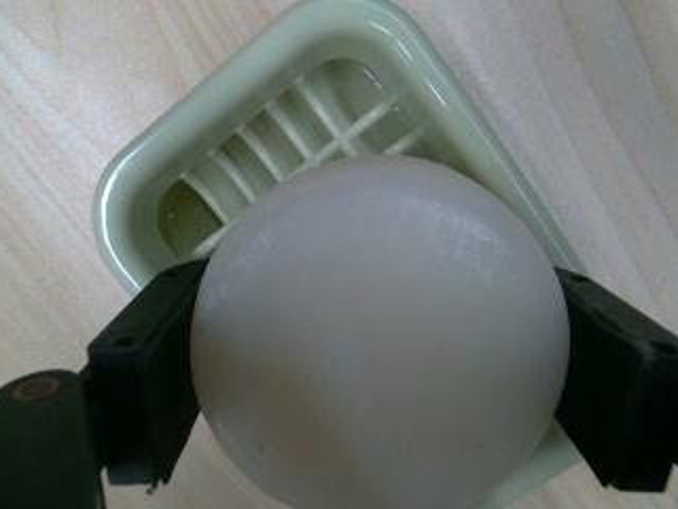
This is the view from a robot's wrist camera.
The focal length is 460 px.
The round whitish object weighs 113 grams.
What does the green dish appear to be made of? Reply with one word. Plastic
I need the actual distance from point column 100, row 189 to point column 643, row 30, not the on-screen one. Measure in mm. About 138 millimetres.
What's the z-distance of the pale green plastic dish near column 193, row 160 from the camera? Measure in mm. About 103 millimetres.
Estimate depth: point column 643, row 30. Measure in mm. About 120 millimetres.
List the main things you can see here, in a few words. Round whitish object, green dish, black gripper jaws, wood-grain surface
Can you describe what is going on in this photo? A black gripper has its two jaws on either side of a smooth, round, whitish object that looks like a bar of soap. Behind it is a pale green dish with a slatted bottom, resting on a light wood-grain surface.
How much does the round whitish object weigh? 113 grams
